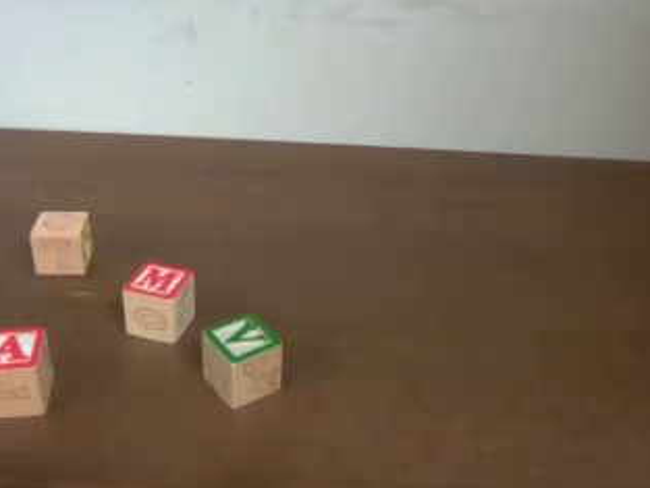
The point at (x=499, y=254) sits 0.481 m from the camera.
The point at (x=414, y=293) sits 0.430 m from the camera.
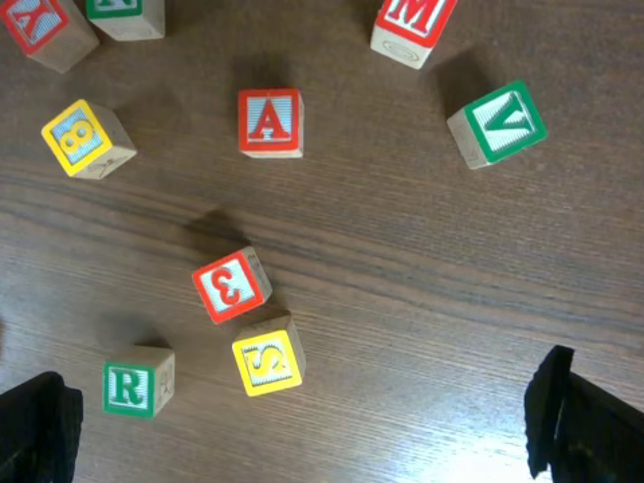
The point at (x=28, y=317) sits 0.258 m from the camera.
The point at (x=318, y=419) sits 0.259 m from the camera.
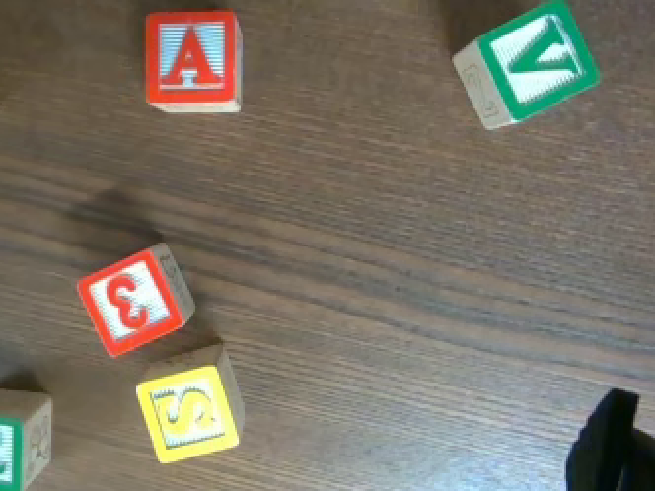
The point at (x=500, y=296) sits 0.256 m from the camera.
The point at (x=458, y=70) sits 0.246 m from the camera.
